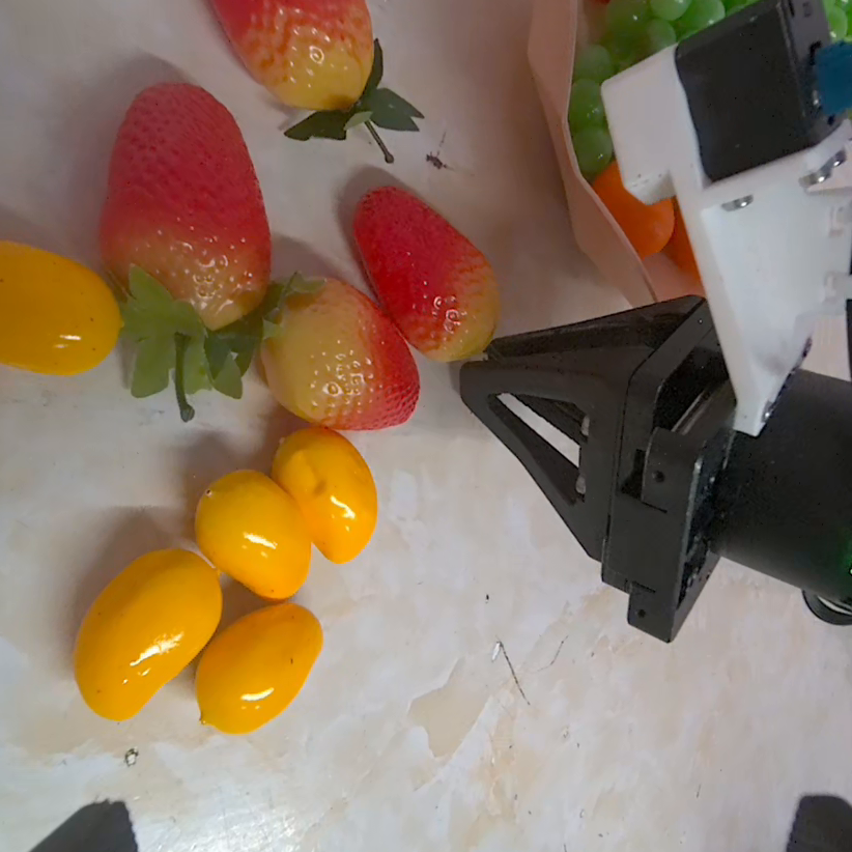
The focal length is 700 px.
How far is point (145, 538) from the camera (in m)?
0.178
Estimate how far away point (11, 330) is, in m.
0.141
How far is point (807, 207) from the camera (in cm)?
16.7
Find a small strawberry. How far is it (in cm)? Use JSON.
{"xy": [338, 362], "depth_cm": 18.9}
